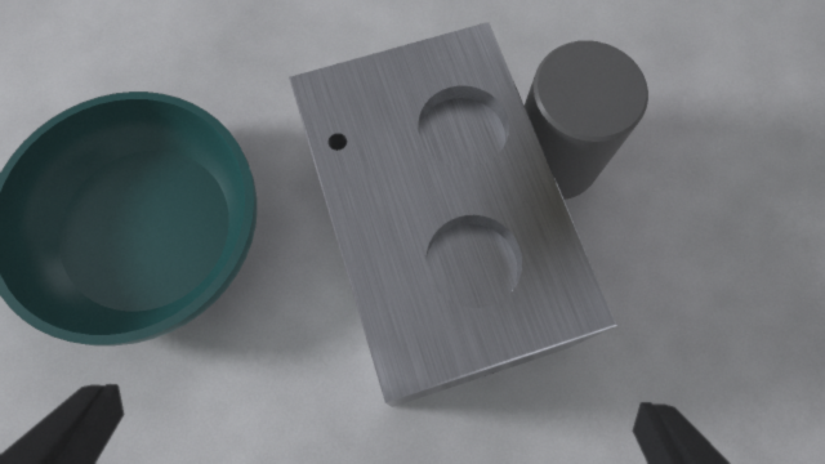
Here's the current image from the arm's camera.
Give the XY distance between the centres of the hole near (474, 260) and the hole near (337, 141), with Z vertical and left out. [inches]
About 2 inches.

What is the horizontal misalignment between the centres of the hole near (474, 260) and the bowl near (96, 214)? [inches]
About 5 inches.

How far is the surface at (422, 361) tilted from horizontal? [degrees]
About 0 deg.

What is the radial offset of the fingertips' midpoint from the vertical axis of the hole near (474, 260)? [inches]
About 2 inches.

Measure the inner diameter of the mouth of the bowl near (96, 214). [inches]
About 3 inches.

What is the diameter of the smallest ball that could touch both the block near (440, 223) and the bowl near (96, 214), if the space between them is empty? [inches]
About 1 inch.

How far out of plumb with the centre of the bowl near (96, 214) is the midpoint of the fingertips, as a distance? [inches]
About 5 inches.

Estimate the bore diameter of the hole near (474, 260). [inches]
About 1 inch.

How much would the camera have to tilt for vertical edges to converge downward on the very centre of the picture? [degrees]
About 17 deg.

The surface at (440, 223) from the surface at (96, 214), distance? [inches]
About 6 inches.

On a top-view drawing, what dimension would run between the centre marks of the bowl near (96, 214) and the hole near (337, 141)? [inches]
About 3 inches.

